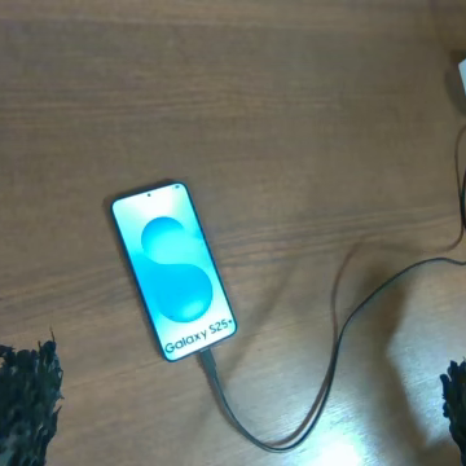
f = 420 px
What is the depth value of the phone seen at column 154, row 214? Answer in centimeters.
39.7 cm
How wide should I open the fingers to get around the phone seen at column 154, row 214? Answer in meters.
0.074 m
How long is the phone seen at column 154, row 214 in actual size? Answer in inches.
6.3 in
